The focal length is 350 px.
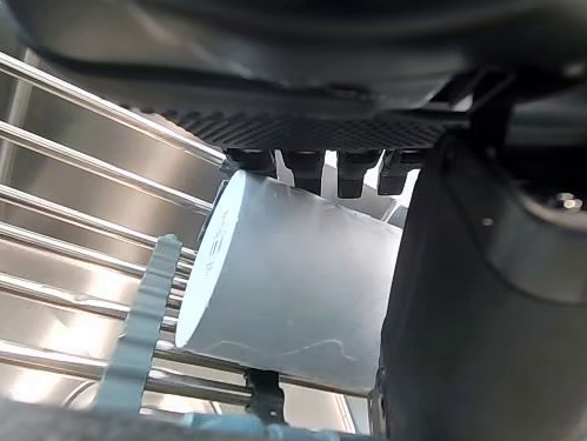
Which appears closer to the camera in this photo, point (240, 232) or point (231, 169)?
point (240, 232)

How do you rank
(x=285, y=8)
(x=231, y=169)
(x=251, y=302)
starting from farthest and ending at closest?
(x=231, y=169) → (x=251, y=302) → (x=285, y=8)

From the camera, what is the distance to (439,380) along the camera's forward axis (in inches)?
2.26

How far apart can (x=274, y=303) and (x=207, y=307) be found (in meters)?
0.02

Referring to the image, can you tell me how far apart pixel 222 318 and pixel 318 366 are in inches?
1.26

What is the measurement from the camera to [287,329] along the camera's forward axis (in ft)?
0.34

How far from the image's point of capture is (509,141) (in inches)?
1.90

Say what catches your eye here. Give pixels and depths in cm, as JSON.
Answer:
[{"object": "cup", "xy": [293, 285], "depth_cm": 10.3}]

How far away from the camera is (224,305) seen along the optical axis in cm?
10.3

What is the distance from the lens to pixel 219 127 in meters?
0.08

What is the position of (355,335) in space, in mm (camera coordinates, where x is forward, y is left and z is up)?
(105, -19, -35)

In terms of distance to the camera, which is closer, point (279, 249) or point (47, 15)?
point (47, 15)

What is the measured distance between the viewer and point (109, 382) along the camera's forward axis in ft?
0.28

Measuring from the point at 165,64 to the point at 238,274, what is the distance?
62 mm

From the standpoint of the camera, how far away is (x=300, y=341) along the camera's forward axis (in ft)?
0.34

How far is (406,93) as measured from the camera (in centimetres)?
5.4

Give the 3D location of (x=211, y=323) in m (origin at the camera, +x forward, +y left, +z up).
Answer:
(0.104, 0.024, -0.030)

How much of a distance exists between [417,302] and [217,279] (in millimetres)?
61
